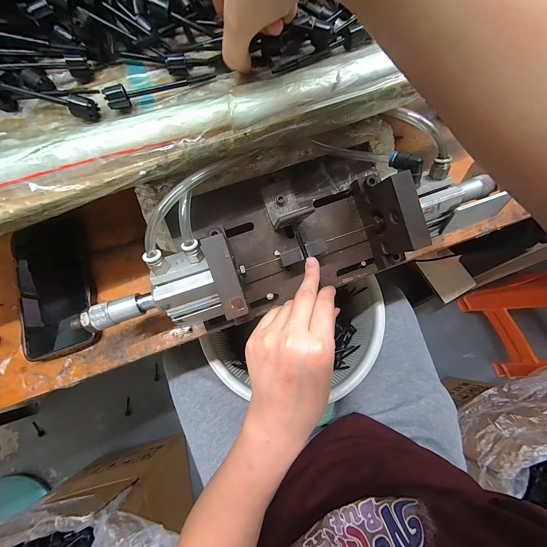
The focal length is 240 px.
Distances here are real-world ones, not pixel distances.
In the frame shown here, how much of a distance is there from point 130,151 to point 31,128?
0.299ft

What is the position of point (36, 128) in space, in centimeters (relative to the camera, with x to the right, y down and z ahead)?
(-18.8, -11.5, 19.0)

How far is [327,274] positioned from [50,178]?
0.256 metres

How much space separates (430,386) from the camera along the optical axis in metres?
0.387

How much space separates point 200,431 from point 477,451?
1.921ft

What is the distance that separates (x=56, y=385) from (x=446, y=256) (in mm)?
1016

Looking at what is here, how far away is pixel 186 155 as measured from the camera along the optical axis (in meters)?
0.187

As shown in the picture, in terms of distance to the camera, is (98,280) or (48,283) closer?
(98,280)

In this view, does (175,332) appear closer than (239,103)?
No

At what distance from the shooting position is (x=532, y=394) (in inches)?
22.51

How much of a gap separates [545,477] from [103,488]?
1.071 meters

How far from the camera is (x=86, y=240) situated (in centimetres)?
30.7

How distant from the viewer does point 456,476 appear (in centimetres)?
29.8

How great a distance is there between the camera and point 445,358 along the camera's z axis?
1.009 meters

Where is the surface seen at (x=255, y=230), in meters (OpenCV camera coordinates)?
(-0.020, -0.048, 0.269)

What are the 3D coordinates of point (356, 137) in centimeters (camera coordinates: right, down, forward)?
(10.1, -16.7, 29.5)

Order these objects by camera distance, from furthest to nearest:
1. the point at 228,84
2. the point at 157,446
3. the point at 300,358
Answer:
the point at 157,446
the point at 228,84
the point at 300,358

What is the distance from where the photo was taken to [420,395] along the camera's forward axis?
0.373 meters

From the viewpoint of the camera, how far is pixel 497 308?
89.3 cm

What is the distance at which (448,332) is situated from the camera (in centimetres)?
102.4

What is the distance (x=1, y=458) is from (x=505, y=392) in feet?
5.326

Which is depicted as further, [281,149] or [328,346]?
[281,149]

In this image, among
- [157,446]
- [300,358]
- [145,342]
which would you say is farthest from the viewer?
[157,446]
